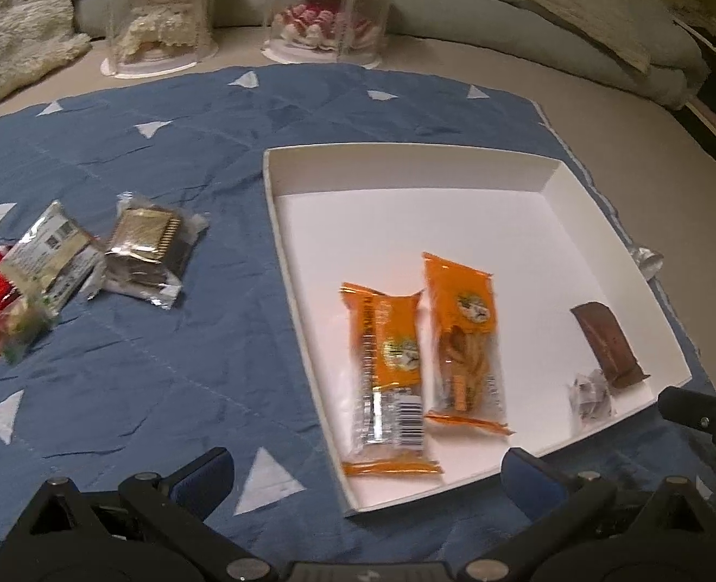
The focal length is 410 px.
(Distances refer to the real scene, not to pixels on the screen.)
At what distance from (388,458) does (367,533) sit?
0.155ft

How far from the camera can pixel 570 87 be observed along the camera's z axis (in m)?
0.80

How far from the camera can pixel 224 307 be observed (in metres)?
0.28

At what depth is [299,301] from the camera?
11.46 inches

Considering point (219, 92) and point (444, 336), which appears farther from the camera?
point (219, 92)

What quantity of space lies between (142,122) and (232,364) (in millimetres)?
316

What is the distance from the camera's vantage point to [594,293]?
0.36 metres

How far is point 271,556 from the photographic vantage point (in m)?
0.19

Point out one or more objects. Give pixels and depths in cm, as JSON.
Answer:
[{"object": "blue quilt", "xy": [152, 352], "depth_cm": 24.9}, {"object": "white tray", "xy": [543, 173], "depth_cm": 41.6}]

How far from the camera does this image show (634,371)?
1.002ft

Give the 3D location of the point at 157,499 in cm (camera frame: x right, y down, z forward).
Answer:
(-4.6, 4.5, 7.5)

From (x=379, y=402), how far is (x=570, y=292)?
0.24 metres

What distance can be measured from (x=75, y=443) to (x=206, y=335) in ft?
0.39

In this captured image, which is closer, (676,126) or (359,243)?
(359,243)

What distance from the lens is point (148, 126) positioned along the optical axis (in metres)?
0.38

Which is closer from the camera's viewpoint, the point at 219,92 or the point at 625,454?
the point at 625,454

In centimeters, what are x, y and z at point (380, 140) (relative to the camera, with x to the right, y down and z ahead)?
(2.3, -16.5, 42.4)

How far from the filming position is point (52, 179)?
31.2 centimetres
